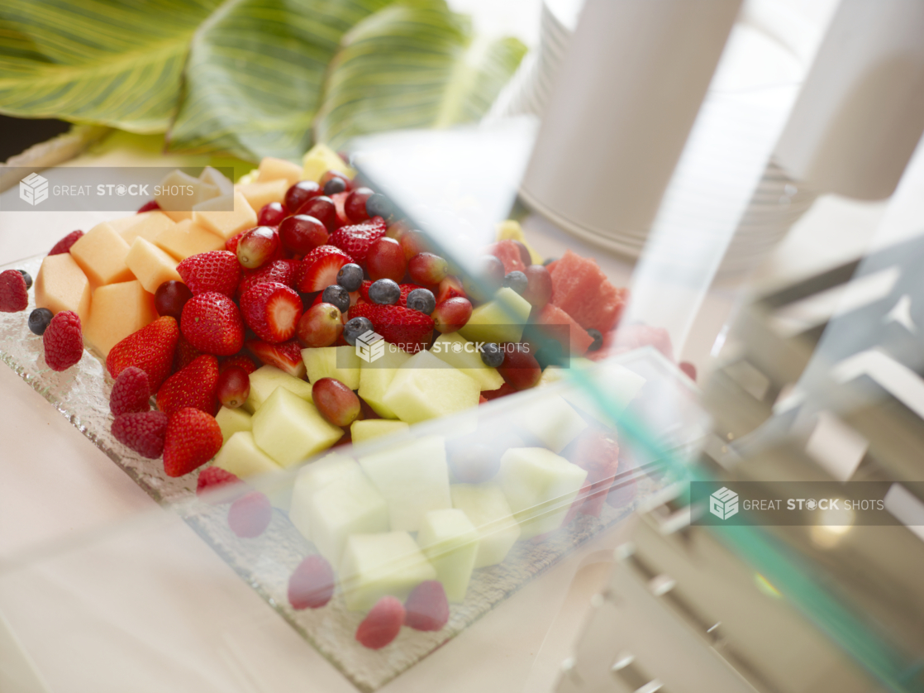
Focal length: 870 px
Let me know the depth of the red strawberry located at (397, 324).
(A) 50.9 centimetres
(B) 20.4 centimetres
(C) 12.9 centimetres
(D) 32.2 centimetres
(D) 32.2 centimetres
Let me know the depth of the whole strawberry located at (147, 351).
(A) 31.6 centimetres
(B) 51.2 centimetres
(A) 31.6 centimetres
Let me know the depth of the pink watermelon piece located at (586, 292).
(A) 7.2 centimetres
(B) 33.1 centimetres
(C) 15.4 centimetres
(B) 33.1 centimetres
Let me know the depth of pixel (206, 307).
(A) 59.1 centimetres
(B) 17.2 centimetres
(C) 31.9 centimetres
(C) 31.9 centimetres
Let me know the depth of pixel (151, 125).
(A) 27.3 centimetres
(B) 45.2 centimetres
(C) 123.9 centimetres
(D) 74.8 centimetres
(B) 45.2 centimetres
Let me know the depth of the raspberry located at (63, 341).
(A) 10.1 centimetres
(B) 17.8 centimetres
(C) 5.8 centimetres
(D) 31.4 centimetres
(D) 31.4 centimetres
